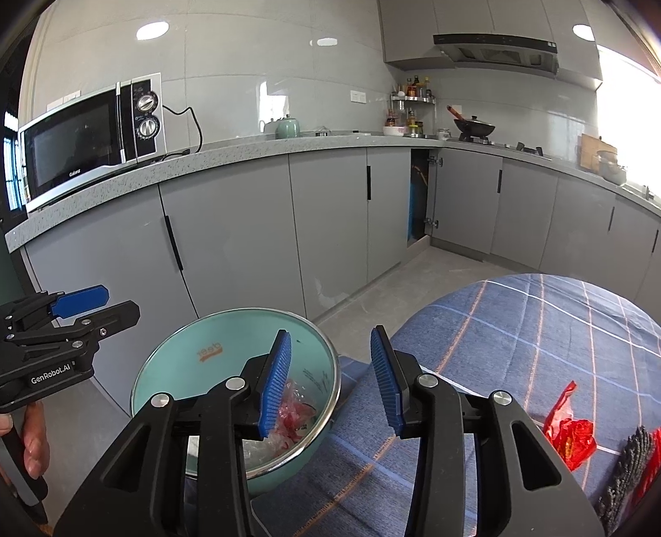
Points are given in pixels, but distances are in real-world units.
Question: How far is point (496,93) from point (435,372)?
Answer: about 88.7 inches

Question: Depth estimate for point (183,289), please.
Answer: about 24.2 inches

Question: Going by depth from the camera, is point (355,86) the nearer one relative to point (370,220)?
Answer: no

Question: Estimate how far from the lens point (512,288) is.
Answer: about 11.2 inches

Question: Which would the camera see as farther away: point (496,93) or point (497,380)?
Answer: point (496,93)

Question: How much distance separates the camera from point (435,372)?
Answer: about 7.6 inches

Question: From point (355,86), how far is point (370,220)?
Answer: about 44.9 inches

Question: What's the spatial distance between point (512,288) and point (497,380)?
Answer: about 6.5 inches

